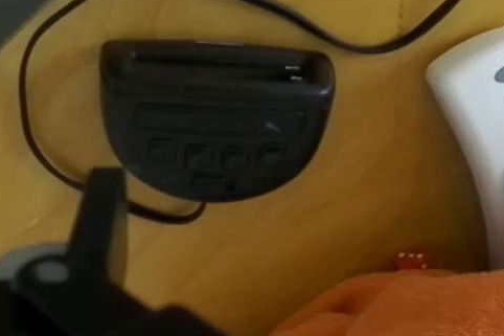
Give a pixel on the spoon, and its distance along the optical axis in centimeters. Not visible
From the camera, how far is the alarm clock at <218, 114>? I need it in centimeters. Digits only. 31.1
